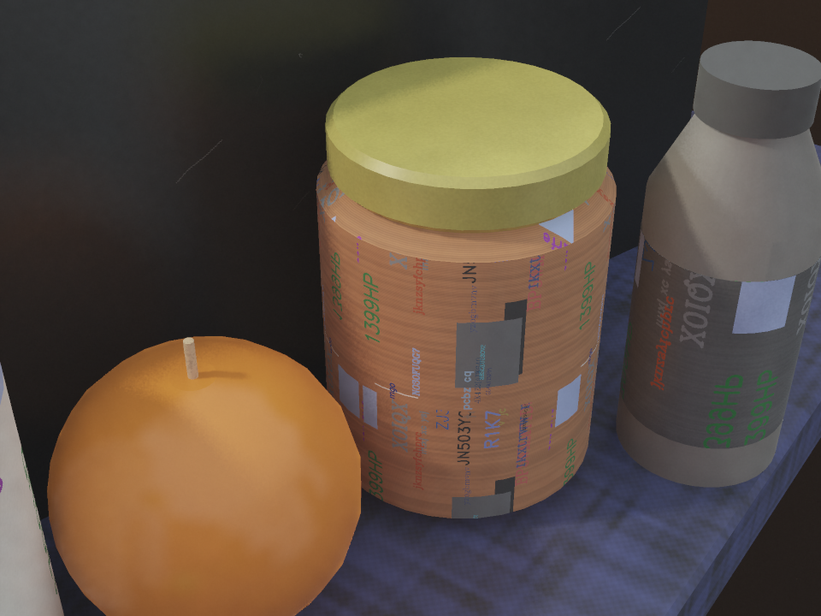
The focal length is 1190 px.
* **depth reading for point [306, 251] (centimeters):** 35
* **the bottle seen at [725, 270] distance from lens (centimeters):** 30
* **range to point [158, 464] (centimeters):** 26
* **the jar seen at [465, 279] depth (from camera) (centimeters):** 28
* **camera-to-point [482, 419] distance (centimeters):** 31
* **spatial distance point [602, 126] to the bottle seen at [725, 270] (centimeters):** 5
